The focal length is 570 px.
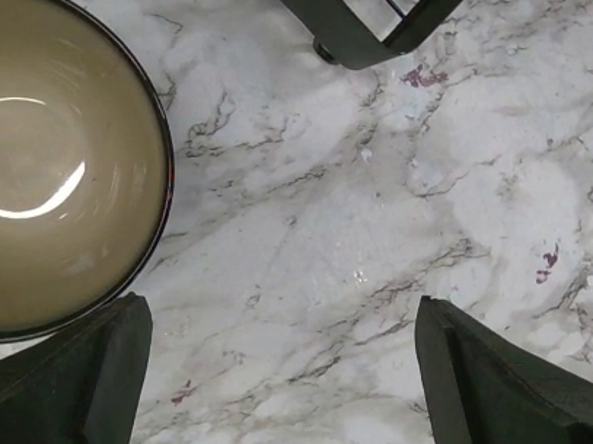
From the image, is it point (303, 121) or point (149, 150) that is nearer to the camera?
point (149, 150)

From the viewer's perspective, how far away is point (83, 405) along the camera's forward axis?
0.105m

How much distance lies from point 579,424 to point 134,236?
0.178 metres

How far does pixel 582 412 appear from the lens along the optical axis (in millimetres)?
73

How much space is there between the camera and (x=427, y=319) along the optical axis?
0.141m

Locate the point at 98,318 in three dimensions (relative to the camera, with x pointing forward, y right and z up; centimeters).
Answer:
(12.4, -4.3, -2.1)

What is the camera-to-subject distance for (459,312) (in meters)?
0.127

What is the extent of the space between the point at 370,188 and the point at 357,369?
0.099 m

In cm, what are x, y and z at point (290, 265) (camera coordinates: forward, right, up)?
(29.3, -0.3, -2.3)

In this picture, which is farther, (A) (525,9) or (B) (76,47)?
(A) (525,9)

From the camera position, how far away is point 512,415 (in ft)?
0.269

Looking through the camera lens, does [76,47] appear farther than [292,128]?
No

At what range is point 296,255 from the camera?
0.293m

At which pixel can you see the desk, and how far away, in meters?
(536, 146), 0.321 meters

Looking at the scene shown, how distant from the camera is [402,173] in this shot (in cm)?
30.2

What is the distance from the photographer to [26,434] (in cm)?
8.4

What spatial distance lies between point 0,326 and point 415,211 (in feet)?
0.668

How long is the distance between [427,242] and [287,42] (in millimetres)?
128
